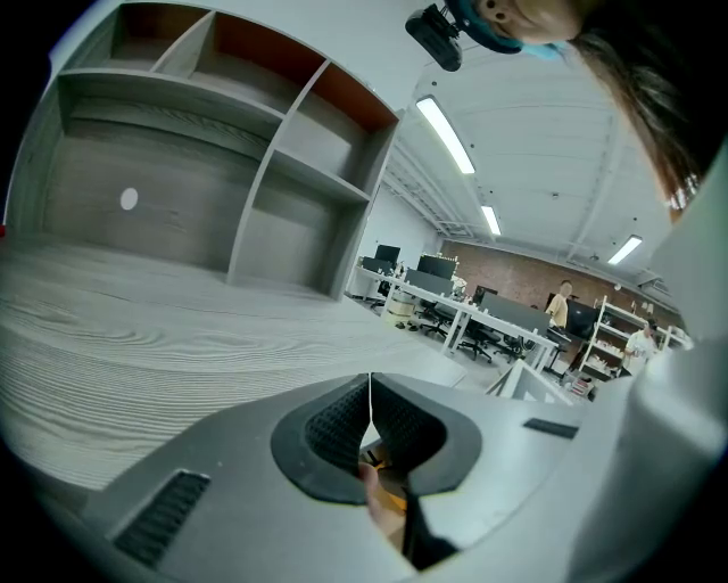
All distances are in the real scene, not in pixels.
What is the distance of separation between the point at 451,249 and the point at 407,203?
208.4 cm

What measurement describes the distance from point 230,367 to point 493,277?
530.5cm

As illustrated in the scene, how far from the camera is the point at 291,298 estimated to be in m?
0.33

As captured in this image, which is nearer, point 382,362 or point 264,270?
point 382,362

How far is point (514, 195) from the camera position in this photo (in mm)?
2194

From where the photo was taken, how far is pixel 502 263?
388.2 cm

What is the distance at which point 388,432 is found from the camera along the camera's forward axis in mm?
79

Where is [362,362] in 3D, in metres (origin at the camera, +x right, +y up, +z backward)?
(-0.004, -0.086, -0.195)

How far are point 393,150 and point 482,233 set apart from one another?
132.40 inches

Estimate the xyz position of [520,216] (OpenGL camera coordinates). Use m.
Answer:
(3.151, 1.499, -2.657)

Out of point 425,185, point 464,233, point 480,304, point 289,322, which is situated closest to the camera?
point 289,322

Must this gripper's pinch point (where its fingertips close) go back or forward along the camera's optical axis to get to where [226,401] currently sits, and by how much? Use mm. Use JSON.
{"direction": "back", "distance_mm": 28}

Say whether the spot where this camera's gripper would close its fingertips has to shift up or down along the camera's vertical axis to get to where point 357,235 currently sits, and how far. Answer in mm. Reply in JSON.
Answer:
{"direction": "up", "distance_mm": 194}

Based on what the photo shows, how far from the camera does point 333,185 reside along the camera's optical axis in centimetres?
36.2

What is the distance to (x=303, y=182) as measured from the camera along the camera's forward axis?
0.39 m

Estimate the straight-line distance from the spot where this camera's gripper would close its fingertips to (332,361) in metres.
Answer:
0.09

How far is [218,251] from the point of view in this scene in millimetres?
331

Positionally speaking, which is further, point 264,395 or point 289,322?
point 289,322

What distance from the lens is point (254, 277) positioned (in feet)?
1.27

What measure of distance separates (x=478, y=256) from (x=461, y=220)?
1241mm

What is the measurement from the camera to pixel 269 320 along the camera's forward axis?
0.21m

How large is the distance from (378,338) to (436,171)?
3.35 meters

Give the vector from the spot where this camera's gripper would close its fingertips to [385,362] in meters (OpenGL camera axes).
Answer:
(0.017, -0.040, -0.101)

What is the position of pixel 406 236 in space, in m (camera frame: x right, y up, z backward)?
(1.034, 1.376, -4.211)

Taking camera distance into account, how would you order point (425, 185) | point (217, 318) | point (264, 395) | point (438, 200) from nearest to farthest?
point (264, 395) → point (217, 318) → point (425, 185) → point (438, 200)

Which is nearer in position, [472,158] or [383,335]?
[383,335]

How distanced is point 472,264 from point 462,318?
2.38 metres
